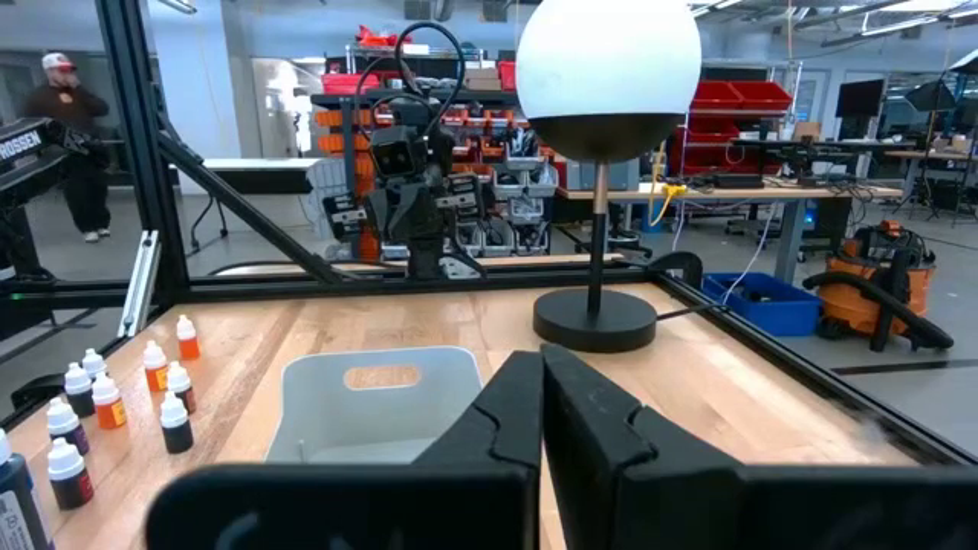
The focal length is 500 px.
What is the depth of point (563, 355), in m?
0.099
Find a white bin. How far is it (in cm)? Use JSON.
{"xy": [375, 425], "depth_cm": 39.1}
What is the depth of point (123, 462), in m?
0.373
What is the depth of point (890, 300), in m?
2.278
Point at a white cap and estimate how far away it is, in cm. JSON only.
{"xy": [66, 463], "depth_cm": 32.2}
